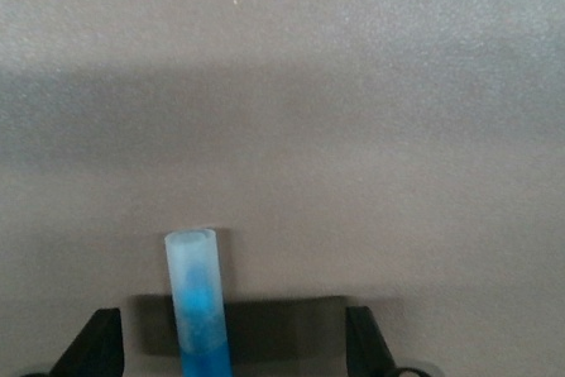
Distance from the claw tips to the marker is estimated at 1.9 centimetres.
